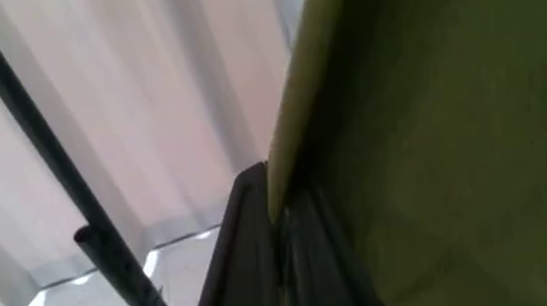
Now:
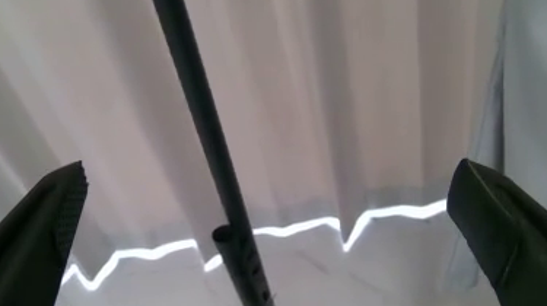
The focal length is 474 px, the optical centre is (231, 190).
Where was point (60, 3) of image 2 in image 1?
out of view
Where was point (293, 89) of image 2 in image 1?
[183, 98]
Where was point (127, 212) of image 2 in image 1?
[45, 244]
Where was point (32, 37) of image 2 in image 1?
out of view
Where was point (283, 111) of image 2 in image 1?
[178, 121]
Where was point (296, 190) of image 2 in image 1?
[208, 195]
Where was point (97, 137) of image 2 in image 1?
out of view
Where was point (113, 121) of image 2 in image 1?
[11, 155]
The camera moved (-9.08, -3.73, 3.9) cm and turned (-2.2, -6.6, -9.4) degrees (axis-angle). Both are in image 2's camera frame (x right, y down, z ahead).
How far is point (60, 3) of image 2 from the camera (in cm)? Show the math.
In image 1: out of view, so can't triangulate
Depth by eye ≈ 96.9 cm
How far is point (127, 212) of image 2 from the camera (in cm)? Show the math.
In image 1: (45, 244)
Lens distortion: small
With the camera's turn undone = (45, 244) rotated by (2.2, 6.6, 9.4) degrees = (101, 199)
Shift in x = 101 - 127 = -26 px
Pixels from centre = 101 - 231 = -130 px
Depth = (focal length * move right - pixels from centre * move ahead) / shift = (474 * (-9.08) - (-130) * 3.9) / (-26) = (-4303.92 - (-507)) / (-26) = -3796.92 / (-26) = 146.0 cm
